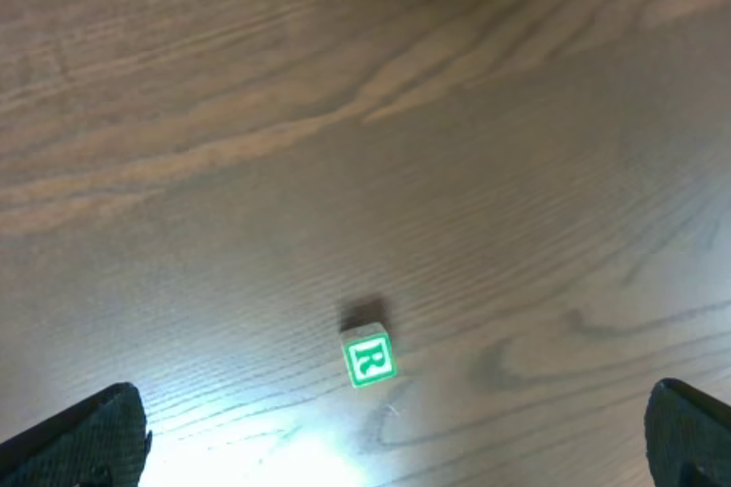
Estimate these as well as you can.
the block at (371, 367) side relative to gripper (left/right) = Left
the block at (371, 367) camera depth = 332 millimetres
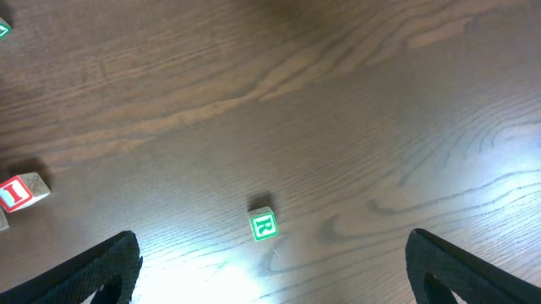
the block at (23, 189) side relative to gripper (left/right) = Left
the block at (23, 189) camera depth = 290 millimetres
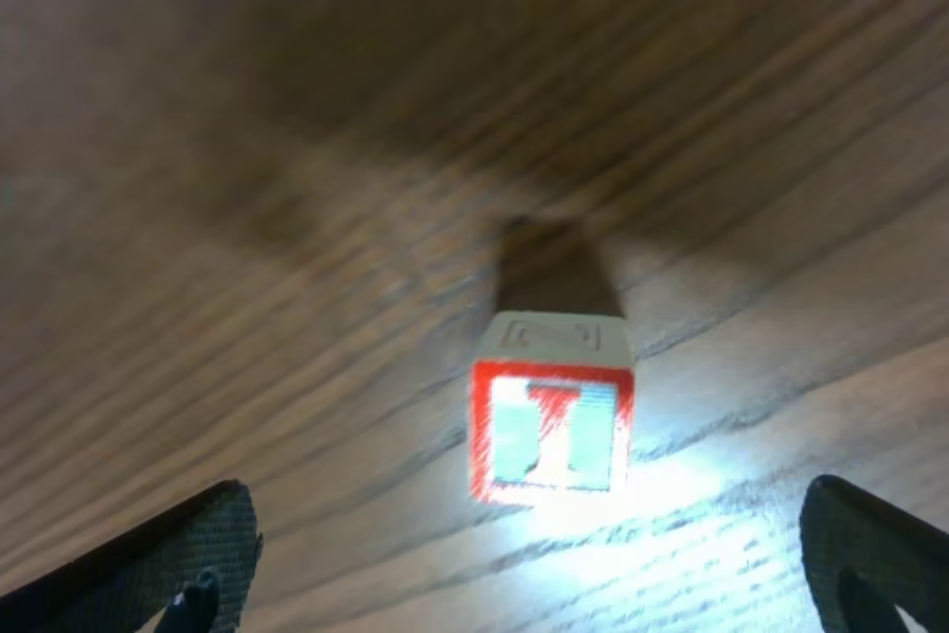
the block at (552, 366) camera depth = 100 millimetres
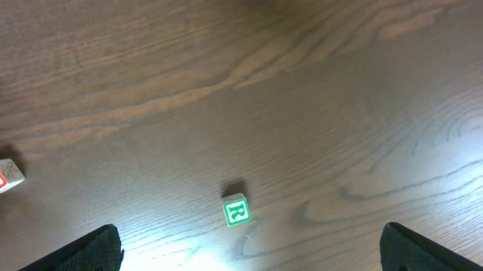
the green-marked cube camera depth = 331 millimetres
